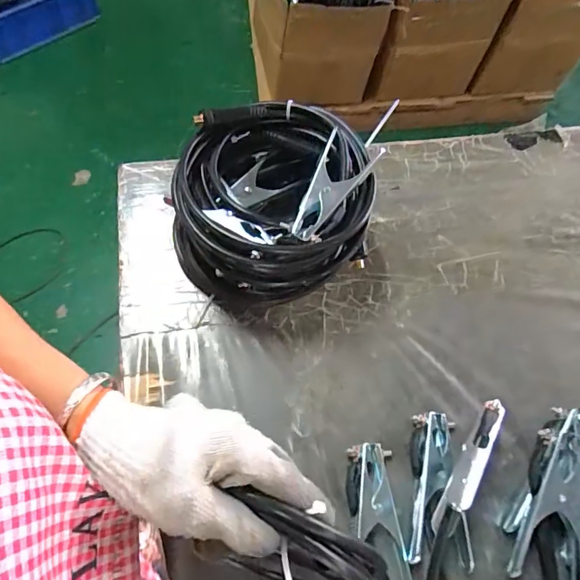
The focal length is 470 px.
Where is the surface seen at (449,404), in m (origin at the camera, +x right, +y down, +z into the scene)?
(0.164, 0.120, 0.511)

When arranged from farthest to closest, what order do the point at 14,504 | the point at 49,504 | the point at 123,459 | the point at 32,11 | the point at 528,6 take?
the point at 32,11 > the point at 528,6 > the point at 123,459 > the point at 49,504 > the point at 14,504

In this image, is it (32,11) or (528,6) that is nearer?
(528,6)

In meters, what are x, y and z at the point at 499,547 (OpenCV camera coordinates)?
(0.194, 0.241, 0.466)

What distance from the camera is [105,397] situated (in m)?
0.276

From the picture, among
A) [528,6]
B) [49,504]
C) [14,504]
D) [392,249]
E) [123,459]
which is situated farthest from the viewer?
[528,6]

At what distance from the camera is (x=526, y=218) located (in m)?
0.619

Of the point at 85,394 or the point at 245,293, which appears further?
the point at 245,293

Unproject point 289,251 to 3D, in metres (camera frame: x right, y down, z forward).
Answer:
(-0.002, -0.036, 0.433)

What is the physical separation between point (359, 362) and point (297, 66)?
115.8cm

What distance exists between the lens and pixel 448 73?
1436mm

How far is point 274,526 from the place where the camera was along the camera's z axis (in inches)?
11.05

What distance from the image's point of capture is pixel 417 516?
1.479 ft

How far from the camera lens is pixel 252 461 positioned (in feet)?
0.883

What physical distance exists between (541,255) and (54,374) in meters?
0.561

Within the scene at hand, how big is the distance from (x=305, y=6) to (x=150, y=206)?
903 mm

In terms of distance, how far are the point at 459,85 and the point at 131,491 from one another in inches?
61.05

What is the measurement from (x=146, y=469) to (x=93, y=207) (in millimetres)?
1383

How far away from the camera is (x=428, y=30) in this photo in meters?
1.290

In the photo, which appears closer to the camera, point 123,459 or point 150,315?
point 123,459

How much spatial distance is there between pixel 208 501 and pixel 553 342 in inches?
17.64

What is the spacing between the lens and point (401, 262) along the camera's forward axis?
1.909 feet

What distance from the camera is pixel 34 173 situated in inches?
62.45
